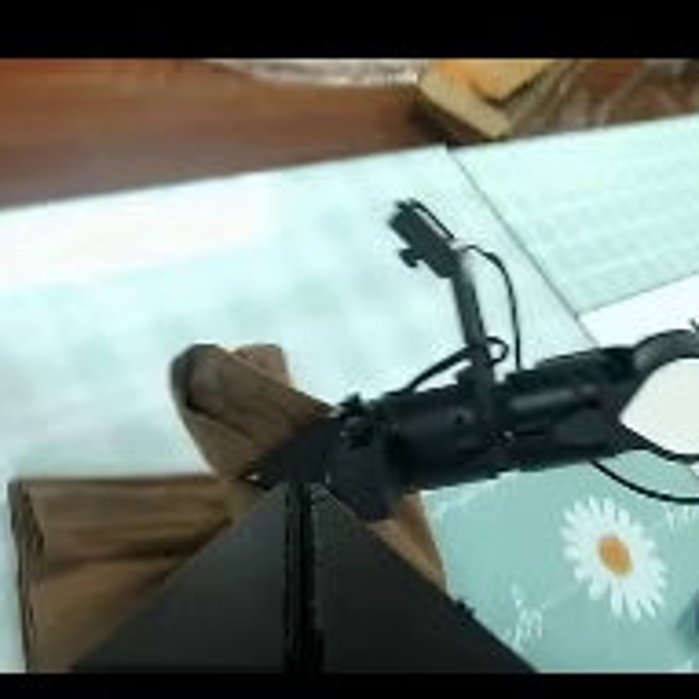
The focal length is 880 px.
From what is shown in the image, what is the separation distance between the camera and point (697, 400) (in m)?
0.51

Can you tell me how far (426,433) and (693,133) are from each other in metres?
1.10

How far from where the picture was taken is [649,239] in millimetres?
1183

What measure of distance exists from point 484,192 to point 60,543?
0.68 metres

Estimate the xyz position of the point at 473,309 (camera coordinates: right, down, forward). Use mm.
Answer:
(74, -24, 529)

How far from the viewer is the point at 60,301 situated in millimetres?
698

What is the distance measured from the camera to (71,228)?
74.6cm

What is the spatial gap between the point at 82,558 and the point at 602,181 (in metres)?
0.89

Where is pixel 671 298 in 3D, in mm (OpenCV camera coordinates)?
(404, -64, 1123)

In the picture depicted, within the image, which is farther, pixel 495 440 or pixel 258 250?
pixel 258 250

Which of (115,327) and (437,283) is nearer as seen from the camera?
(115,327)

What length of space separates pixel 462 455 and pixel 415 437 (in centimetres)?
3.1

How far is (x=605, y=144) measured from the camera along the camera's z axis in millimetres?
1276

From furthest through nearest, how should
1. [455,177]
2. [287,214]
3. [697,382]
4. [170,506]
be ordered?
[455,177] → [287,214] → [170,506] → [697,382]

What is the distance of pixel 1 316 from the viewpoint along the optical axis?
26.14 inches

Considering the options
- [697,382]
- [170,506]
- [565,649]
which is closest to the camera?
[697,382]

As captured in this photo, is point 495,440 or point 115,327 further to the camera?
point 115,327

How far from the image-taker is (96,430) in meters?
0.65

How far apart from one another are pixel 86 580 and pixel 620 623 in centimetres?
47.5

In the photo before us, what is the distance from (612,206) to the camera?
118.7 cm

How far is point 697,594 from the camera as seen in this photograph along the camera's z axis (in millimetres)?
857

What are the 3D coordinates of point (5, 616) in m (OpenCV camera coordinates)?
(-0.218, 0.169, 0.543)

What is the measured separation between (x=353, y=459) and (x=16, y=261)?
1.161ft
